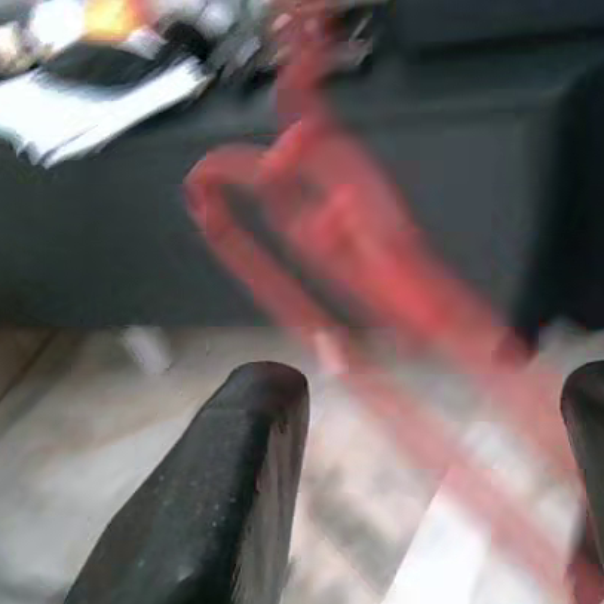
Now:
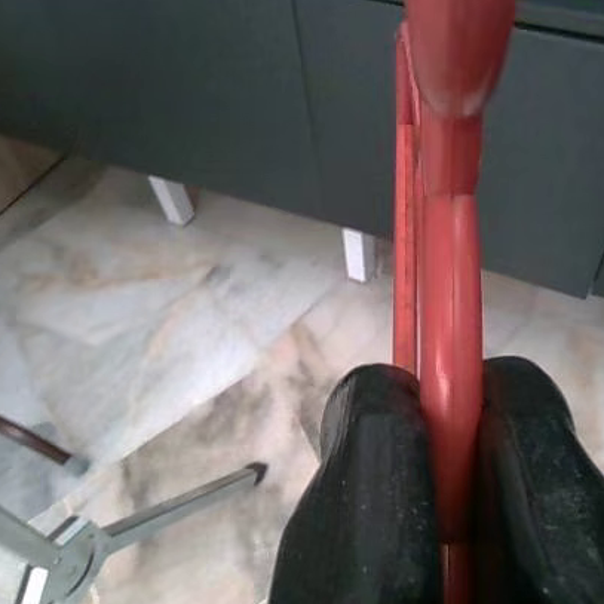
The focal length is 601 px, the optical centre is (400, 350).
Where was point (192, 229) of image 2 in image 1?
[174, 373]
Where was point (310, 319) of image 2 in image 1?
hidden
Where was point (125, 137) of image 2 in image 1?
[103, 301]
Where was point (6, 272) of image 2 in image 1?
[9, 455]
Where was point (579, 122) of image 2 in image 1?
[478, 182]
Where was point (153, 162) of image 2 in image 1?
[130, 316]
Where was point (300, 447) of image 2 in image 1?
[319, 537]
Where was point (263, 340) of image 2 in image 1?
hidden
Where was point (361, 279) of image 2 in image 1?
[338, 375]
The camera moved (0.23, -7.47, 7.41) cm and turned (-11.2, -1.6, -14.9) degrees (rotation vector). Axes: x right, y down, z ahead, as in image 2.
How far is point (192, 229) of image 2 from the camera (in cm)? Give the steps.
In image 1: (174, 373)
Lens distortion: small
Without the rotation = (174, 373) rotated by (11.2, 1.6, 14.9) degrees = (205, 199)
Shift in y = 199 − 229 = -30 px
Pixels from centre = 199 − 350 = -151 px
Depth = (focal length × move down − pixels from centre × move ahead) ÷ shift = (601 × (-7.47) − (-151) × 7.41) ÷ (-30) = (-4489.47 − (-1118.91)) ÷ (-30) = -3370.56 ÷ (-30) = 112.4 cm
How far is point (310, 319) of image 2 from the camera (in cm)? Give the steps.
In image 1: hidden, so can't triangulate
Depth by eye ≈ 99.6 cm
